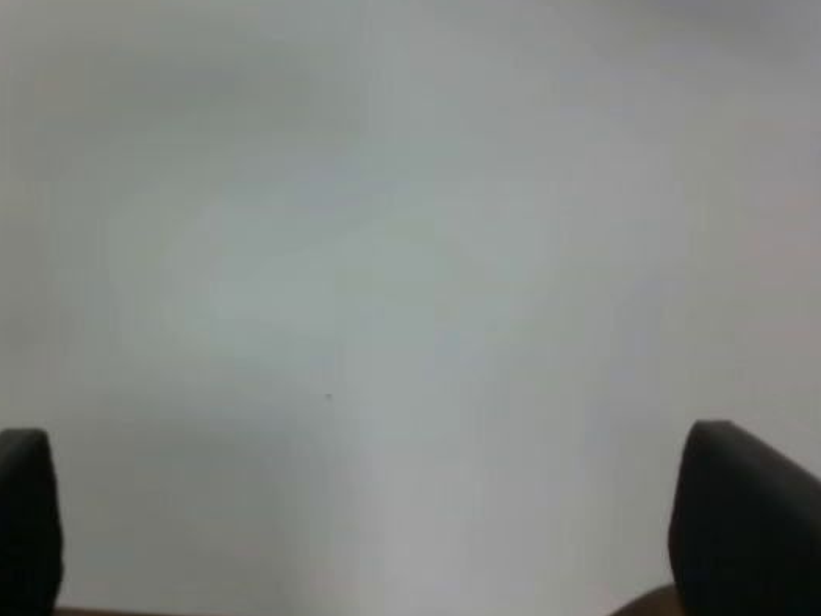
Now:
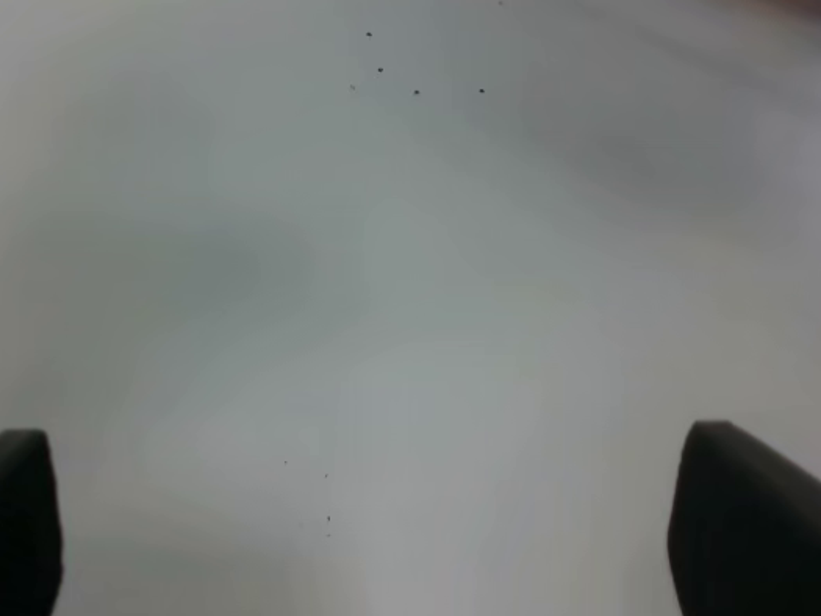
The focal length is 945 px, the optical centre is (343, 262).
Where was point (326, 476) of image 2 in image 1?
[317, 353]
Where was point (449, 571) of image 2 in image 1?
[448, 448]
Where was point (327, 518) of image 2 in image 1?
[320, 396]
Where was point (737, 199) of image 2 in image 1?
[777, 35]
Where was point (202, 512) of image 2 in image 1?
[187, 392]
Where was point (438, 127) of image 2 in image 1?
out of view
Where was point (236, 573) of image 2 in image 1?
[226, 454]
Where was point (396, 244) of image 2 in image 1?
[392, 97]
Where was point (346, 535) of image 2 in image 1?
[340, 414]
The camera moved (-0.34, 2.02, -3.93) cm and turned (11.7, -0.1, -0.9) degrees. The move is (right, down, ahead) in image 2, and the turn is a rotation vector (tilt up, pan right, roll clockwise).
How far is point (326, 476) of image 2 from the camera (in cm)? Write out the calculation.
In image 1: (317, 353)
Lens distortion: small
With the camera's turn undone = (317, 353) rotated by (-11.7, 0.1, 0.9) degrees = (315, 554)
Shift in y = 554 − 476 = 78 px
Pixels from centre = 554 − 262 = 292 px
Depth = (focal length × move down − pixels from centre × move ahead) ÷ shift = (945 × 2.02 − 292 × (-3.93)) ÷ 78 = (1908.9 − (-1147.56)) ÷ 78 = 3056.46 ÷ 78 = 39.2 cm
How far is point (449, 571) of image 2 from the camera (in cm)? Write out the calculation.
In image 1: (448, 448)
Lens distortion: small
With the camera's turn undone = (448, 448) rotated by (-11.7, 0.1, 0.9) degrees = (452, 662)
Shift in y = 662 − 571 = 91 px
Pixels from centre = 662 − 262 = 400 px
Depth = (focal length × move down − pixels from centre × move ahead) ÷ shift = (945 × 2.02 − 400 × (-3.93)) ÷ 91 = (1908.9 − (-1572)) ÷ 91 = 3480.9 ÷ 91 = 38.3 cm
